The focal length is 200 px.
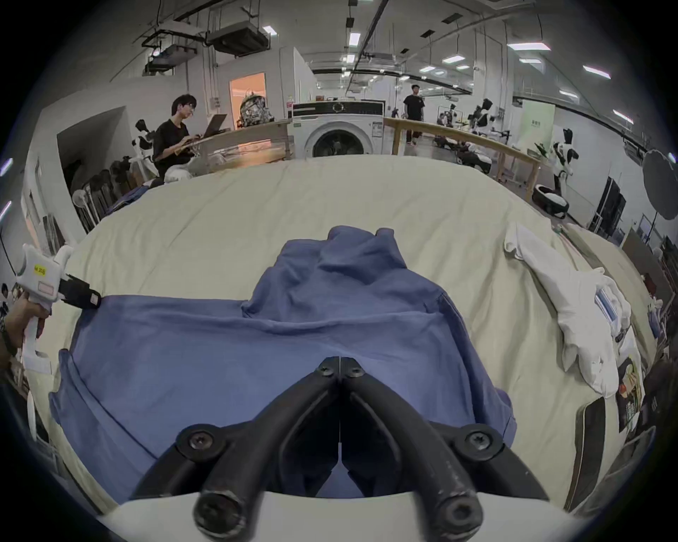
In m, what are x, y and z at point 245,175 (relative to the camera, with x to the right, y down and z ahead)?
(-0.333, -0.339, 0.612)

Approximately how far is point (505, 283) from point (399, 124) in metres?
1.33

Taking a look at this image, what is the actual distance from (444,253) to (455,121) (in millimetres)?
6831

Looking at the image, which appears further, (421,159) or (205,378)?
(421,159)

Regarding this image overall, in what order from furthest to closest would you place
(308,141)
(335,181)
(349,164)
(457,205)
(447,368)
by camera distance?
(308,141), (349,164), (335,181), (457,205), (447,368)

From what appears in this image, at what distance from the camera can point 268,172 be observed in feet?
1.96

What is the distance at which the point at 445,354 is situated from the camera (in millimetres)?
155

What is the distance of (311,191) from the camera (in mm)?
444

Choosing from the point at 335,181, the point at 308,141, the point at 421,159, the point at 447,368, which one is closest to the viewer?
the point at 447,368

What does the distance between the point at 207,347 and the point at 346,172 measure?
0.56 m

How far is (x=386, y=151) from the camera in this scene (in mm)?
1241

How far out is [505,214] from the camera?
388mm

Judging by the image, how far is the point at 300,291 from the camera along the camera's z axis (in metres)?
0.22

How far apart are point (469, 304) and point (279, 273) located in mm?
233

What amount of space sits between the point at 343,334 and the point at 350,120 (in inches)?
52.90

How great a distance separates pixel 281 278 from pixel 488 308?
25.5 centimetres

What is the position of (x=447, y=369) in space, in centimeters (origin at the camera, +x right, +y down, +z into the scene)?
(9.5, 8.7, 14.6)

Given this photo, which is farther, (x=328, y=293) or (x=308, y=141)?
(x=308, y=141)

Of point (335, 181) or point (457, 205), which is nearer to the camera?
point (457, 205)

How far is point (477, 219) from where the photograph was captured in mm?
354

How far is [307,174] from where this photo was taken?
0.55 metres

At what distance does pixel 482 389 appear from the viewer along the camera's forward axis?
0.13 meters

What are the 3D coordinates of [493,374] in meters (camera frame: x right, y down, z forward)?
(0.157, 0.105, 0.147)
